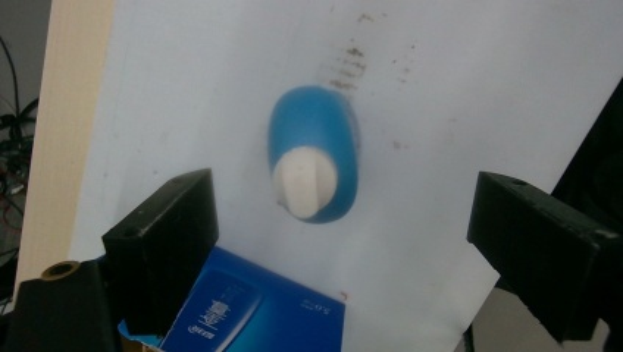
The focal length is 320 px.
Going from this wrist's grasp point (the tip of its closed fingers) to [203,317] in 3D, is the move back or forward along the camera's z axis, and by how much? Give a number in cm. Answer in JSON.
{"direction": "forward", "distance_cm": 17.2}

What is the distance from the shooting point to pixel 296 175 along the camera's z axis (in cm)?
15.5

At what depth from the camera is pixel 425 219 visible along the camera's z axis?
1.132ft

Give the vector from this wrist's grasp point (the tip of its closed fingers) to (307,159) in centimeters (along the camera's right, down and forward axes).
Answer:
(-1.2, -1.5, 4.5)

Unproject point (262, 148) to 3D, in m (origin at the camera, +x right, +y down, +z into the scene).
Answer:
(-0.054, -0.030, 0.357)

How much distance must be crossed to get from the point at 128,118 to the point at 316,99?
292 millimetres

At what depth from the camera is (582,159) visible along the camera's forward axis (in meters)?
0.415

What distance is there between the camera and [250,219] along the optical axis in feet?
1.236

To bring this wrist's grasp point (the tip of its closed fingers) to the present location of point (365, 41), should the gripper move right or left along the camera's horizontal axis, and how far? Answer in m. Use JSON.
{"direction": "right", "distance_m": 0.044}

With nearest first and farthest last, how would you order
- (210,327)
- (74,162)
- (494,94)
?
(210,327) < (494,94) < (74,162)

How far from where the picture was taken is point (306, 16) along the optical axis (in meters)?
0.322

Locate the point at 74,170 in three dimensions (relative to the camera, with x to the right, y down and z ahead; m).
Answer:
(-0.303, -0.006, 0.406)

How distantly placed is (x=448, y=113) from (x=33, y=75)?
5.113 ft

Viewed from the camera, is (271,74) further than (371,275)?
No

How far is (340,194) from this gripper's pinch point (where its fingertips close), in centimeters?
6.3

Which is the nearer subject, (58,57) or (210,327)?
(210,327)

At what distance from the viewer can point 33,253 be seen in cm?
44.2

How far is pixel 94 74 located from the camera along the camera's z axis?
1.224 ft

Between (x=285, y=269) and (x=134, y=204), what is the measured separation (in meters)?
0.207

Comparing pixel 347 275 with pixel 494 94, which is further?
pixel 347 275

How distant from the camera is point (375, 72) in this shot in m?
0.323

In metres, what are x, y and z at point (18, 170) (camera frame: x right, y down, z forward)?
(-1.120, -0.018, 1.211)

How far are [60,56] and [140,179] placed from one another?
0.173 m

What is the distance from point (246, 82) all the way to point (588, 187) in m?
0.450

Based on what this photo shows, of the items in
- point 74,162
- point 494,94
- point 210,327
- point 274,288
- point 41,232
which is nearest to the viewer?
point 210,327

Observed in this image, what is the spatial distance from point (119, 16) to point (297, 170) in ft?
1.101

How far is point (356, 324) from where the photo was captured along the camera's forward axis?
38.4 centimetres
